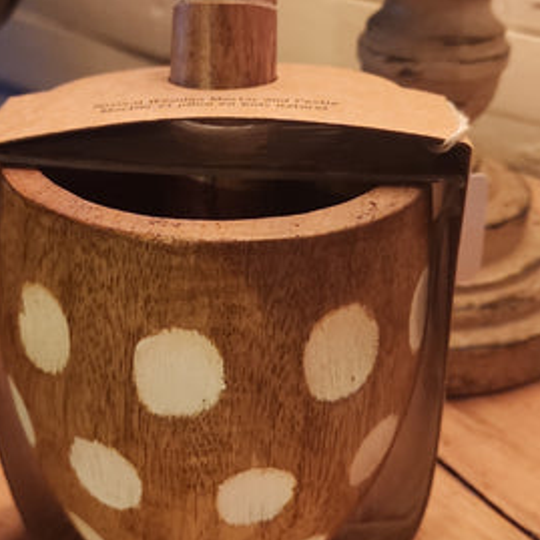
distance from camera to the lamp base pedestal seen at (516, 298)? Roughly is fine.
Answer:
54 centimeters.
